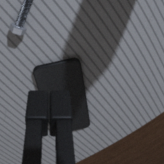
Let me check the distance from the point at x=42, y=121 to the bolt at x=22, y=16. 18.6 centimetres
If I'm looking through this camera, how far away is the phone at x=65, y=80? 30.7 centimetres
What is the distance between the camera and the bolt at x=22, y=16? 23.7 centimetres
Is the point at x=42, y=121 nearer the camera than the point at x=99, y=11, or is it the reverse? the point at x=42, y=121
